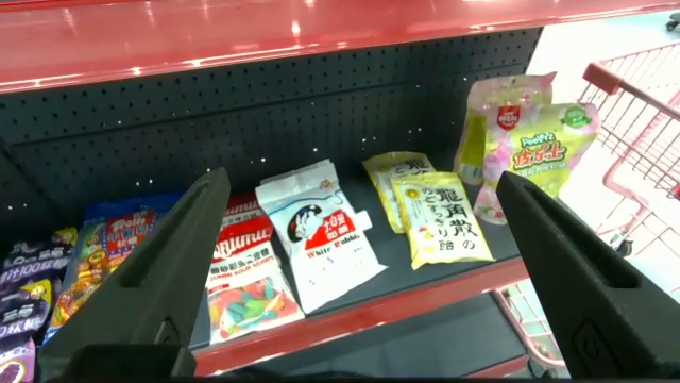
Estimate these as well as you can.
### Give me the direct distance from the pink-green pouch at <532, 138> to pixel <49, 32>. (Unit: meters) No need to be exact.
About 0.56 m, straight-line.

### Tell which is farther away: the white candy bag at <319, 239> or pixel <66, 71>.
My answer is the white candy bag at <319, 239>.

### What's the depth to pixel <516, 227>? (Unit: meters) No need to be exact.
Depth: 0.12 m.

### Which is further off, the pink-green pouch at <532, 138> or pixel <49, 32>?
the pink-green pouch at <532, 138>

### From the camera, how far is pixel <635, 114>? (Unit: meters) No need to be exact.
Depth: 0.55 m.

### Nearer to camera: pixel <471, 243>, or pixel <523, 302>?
Pixel <471, 243> is nearer the lens.

